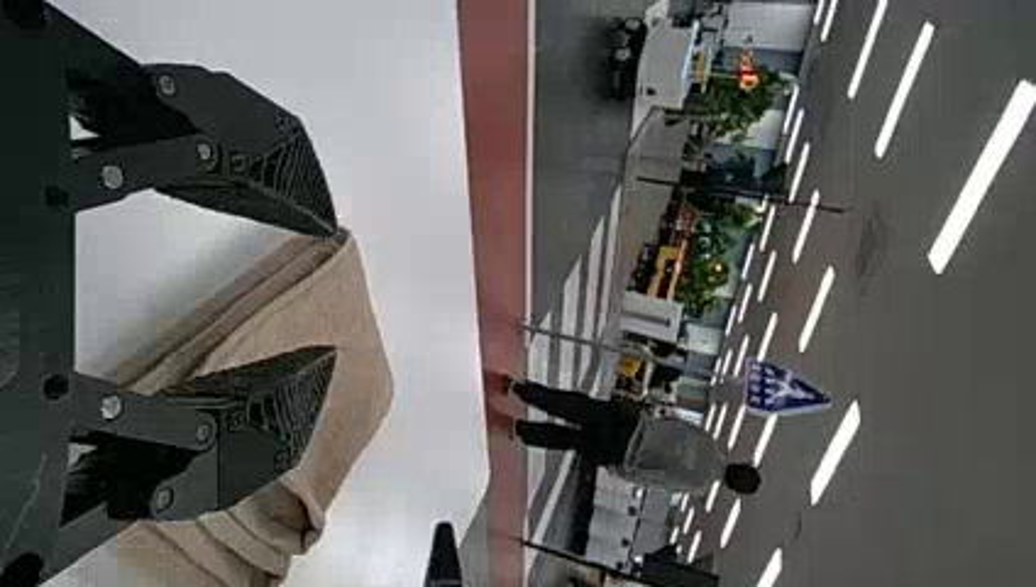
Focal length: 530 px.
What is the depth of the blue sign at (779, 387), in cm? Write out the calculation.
Actual size ≈ 40.3 cm
Edges: (746, 387), (814, 387)
Size in pixels = 814 - 746 = 68 px
Depth = focal length · actual size / size in pixels = 530 · 40.3 / 68 = 314.1 cm
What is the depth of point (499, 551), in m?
4.709
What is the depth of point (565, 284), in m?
5.036
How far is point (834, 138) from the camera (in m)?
7.963
